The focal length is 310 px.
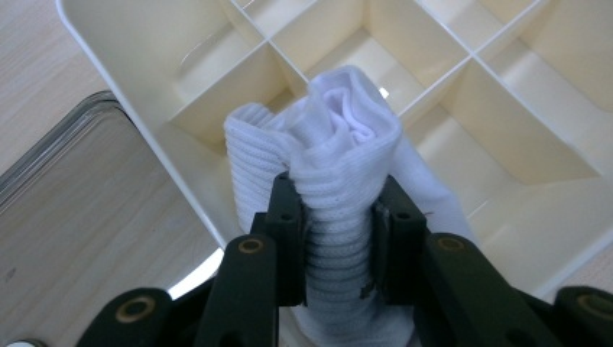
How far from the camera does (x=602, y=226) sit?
8.6cm

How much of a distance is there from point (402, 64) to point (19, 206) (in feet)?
0.816

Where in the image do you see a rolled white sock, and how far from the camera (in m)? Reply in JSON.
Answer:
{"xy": [340, 145], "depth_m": 0.086}

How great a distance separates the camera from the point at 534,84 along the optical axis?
0.534ft

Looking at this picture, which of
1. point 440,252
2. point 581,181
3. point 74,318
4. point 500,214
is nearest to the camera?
point 440,252

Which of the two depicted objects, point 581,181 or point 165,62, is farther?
point 165,62

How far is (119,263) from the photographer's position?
7.12 inches

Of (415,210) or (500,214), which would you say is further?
(500,214)

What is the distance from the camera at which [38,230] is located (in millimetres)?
191

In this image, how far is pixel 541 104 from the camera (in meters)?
0.161

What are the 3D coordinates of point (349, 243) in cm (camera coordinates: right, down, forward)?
(1.2, 1.9, 8.5)

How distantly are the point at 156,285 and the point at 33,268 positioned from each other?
8.1 cm

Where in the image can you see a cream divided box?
[217, 80]

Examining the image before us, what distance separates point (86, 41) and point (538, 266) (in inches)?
6.74

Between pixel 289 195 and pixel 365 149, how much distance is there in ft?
0.078

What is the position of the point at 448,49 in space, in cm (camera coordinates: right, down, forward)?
(6.1, -5.2, 13.2)

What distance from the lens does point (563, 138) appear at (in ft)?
0.379

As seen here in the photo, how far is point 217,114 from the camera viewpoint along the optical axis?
15.4cm

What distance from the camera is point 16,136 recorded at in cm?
20.7
